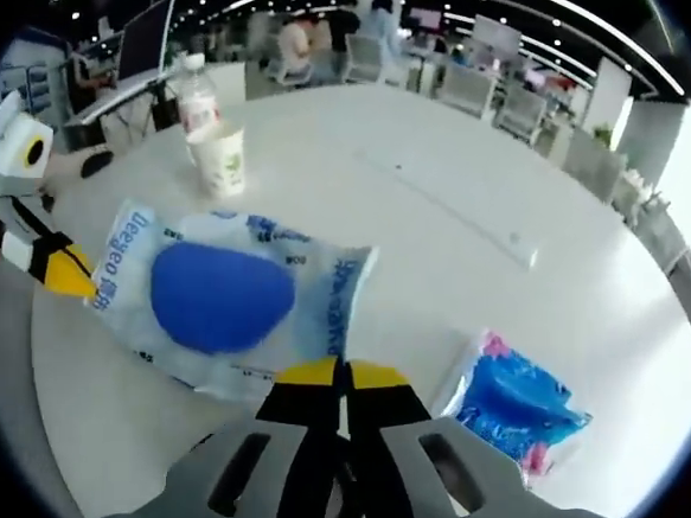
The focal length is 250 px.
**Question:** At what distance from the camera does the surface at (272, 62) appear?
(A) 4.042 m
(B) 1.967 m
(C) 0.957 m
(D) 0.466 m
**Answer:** (B)

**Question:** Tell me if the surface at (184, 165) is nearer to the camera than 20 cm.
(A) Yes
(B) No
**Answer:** (B)

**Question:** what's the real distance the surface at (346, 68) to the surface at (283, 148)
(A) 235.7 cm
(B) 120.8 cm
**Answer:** (A)

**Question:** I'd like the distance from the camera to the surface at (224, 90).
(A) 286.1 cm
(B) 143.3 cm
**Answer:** (B)

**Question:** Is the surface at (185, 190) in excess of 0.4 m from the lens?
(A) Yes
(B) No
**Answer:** (B)

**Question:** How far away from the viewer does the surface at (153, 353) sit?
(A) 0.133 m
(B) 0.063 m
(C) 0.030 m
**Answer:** (A)

